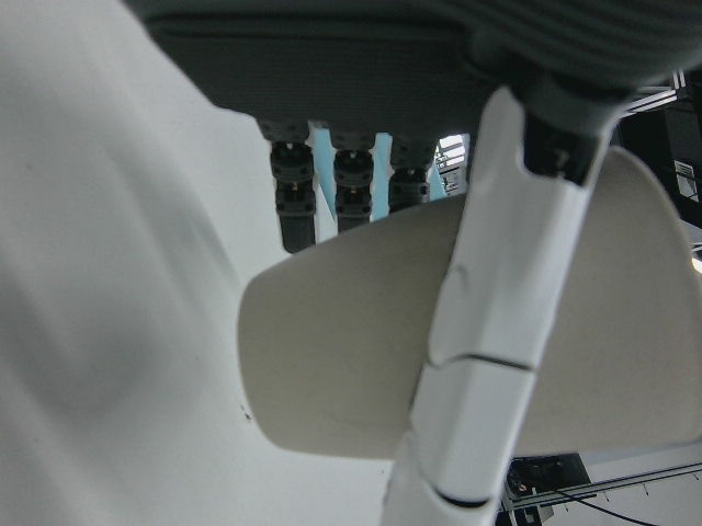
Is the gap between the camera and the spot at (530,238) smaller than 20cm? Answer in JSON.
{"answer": true}
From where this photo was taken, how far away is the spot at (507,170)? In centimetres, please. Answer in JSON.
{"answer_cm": 7.7}
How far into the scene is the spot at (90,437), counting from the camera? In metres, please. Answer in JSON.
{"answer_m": 0.162}
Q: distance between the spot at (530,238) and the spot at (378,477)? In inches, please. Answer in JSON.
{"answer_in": 15.6}
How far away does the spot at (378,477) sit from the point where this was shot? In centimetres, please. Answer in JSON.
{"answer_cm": 42.5}
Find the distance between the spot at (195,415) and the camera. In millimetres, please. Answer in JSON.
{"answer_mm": 217}
